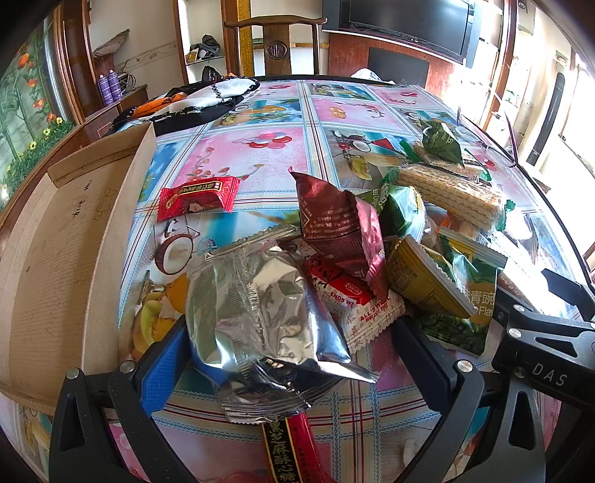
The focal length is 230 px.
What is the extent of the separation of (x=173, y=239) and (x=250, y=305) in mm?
99

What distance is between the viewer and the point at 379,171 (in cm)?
19.7

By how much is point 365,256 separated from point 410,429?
3.64 inches

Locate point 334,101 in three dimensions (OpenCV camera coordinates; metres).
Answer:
(0.066, -0.257, 0.331)

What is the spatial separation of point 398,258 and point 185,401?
0.13 m

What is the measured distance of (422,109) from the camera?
0.34m

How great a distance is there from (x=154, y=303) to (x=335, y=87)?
51.9 cm

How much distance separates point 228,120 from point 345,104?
0.636ft

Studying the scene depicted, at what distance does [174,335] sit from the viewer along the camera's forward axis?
0.09 metres

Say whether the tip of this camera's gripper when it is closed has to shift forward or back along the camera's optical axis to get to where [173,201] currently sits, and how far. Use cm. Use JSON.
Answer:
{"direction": "forward", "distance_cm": 2.6}

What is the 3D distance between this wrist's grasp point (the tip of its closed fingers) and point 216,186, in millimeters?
102

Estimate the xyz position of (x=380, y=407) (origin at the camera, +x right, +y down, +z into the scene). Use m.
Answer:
(0.041, 0.076, 0.086)

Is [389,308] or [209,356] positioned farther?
[389,308]

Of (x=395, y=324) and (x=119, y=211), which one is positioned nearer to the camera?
(x=395, y=324)

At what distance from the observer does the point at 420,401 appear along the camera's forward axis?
0.09 metres

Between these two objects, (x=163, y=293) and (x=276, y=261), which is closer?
(x=276, y=261)

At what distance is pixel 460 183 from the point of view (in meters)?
0.14

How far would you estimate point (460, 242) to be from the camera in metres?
0.11

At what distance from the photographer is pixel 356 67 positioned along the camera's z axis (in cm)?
113.4

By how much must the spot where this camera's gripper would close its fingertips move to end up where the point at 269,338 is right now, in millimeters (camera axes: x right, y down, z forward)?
(-10, -3, -53)

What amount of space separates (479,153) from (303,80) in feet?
1.38

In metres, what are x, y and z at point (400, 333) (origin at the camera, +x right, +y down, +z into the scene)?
(0.050, 0.040, 0.097)

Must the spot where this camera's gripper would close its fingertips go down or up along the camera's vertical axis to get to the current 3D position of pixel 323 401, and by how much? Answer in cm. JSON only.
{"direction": "down", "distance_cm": 3.6}

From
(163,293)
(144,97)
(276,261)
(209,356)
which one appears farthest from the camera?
(144,97)

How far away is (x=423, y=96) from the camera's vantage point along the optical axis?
383 millimetres

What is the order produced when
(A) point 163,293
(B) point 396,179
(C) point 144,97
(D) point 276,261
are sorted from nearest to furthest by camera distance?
1. (D) point 276,261
2. (A) point 163,293
3. (B) point 396,179
4. (C) point 144,97

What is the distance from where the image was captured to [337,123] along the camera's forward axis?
26.1cm
